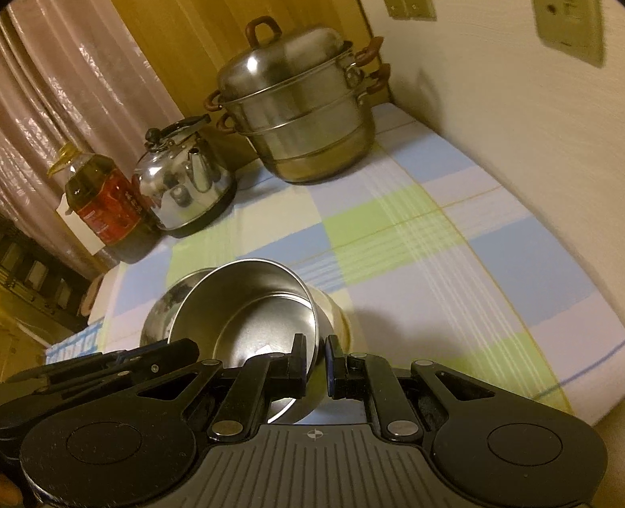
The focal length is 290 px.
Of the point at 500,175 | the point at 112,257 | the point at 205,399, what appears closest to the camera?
the point at 205,399

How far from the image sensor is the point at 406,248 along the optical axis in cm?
40.0

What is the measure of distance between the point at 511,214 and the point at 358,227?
0.24m

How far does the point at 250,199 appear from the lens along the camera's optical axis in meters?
0.64

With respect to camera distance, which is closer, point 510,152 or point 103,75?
point 510,152

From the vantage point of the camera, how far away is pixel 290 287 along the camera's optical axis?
0.19 m

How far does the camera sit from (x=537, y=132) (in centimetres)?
27.3

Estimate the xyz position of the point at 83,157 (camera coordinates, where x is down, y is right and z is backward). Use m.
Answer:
(-0.240, -0.544, -0.532)

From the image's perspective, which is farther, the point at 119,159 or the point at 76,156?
the point at 119,159

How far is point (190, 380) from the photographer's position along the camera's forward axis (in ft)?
0.27

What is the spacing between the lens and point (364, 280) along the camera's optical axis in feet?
1.29

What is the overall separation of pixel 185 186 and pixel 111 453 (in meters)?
0.63

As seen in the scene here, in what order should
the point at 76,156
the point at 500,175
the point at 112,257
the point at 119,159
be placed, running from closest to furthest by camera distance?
the point at 500,175
the point at 76,156
the point at 119,159
the point at 112,257

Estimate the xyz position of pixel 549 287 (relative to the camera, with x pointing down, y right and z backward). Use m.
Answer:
(0.035, 0.284, -0.274)

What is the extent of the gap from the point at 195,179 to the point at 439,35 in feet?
1.74

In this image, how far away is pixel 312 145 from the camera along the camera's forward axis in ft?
1.68

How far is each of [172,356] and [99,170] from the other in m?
0.62

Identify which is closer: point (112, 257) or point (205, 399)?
point (205, 399)

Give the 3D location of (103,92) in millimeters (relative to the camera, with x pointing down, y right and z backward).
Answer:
(-892, -1122, -1148)

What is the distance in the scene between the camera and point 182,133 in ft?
1.84

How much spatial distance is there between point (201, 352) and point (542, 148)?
16.95 inches

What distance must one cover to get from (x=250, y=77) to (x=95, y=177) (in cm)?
42.0

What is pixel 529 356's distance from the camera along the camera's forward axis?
24.0cm
